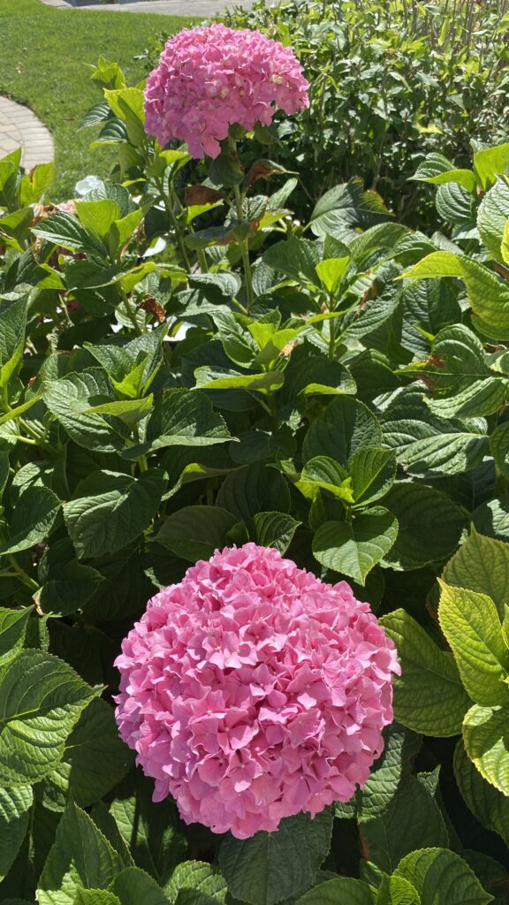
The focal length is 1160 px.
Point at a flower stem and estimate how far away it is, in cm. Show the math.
Position in the image: (245, 251)
Edges: (237, 185), (248, 313)
Size in the image = sqrt((248 - 237)**2 + (313 - 185)**2) = 128 px
Real size ~ 13.2 cm
Depth = focal length * real size / size in the image = 1160 * 13.2 / 128 = 119.6 cm
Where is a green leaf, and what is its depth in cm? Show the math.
Position in the image: (425, 680)
Edges: (398, 610), (446, 736)
Size in the image = sqrt((446 - 398)**2 + (736 - 610)**2) = 135 px
Real size ~ 9.0 cm
Depth = focal length * real size / size in the image = 1160 * 9.0 / 135 = 77.3 cm
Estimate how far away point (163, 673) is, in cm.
74.0
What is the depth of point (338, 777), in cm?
71.5
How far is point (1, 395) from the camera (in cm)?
94.0
